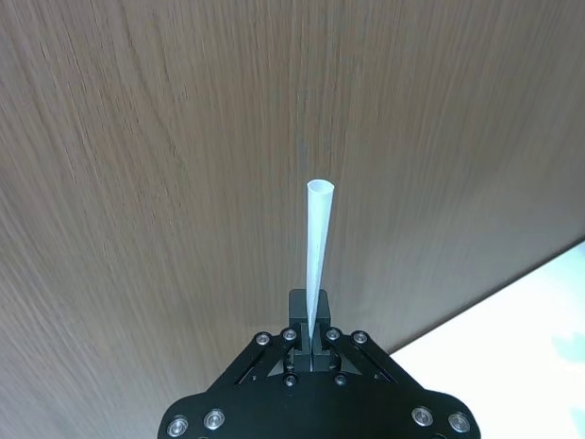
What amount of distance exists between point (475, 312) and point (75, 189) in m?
0.472

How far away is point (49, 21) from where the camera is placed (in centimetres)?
12.8

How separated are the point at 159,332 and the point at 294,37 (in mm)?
186

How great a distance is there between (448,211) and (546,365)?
0.244 m

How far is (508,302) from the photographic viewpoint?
0.487 metres

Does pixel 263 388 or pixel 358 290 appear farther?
pixel 358 290

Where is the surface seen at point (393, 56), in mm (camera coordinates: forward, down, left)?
(210, -93, -58)

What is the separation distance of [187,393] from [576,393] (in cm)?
40.0

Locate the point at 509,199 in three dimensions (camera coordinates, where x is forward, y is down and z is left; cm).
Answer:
(37.3, -2.0, -21.9)

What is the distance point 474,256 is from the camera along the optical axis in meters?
0.404

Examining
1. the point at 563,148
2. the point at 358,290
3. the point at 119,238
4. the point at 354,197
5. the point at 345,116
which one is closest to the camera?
the point at 119,238

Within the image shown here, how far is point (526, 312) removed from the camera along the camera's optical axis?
473 millimetres

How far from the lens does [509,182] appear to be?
1.169 ft

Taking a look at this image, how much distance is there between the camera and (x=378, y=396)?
0.099 meters

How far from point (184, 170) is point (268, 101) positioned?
2.12 inches

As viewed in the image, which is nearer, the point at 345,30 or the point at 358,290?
the point at 345,30

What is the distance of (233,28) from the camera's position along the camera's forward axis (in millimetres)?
160

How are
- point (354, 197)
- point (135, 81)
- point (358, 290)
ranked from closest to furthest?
point (135, 81)
point (354, 197)
point (358, 290)

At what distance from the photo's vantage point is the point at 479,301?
494 millimetres

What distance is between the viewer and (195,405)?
0.100m

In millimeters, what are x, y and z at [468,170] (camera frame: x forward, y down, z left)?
(309, -41, -147)

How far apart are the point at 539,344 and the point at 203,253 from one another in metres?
0.429
